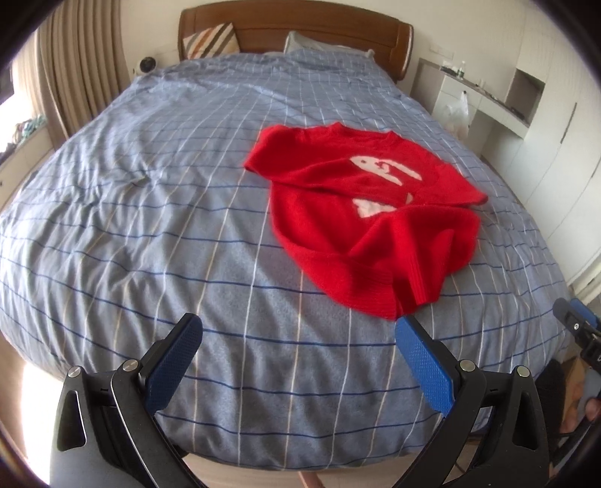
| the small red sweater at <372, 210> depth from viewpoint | 29.5 cm. |
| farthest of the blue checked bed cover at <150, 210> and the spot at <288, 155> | The spot at <288, 155>. |
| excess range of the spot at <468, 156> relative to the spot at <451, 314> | 25.9 cm. |
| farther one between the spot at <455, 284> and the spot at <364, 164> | The spot at <364, 164>. |
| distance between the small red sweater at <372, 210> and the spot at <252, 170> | 18.1 cm. |
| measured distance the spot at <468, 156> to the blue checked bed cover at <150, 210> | 73.5 cm. |
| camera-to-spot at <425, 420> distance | 18.4 cm. |
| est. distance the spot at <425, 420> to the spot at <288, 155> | 41.8 cm. |
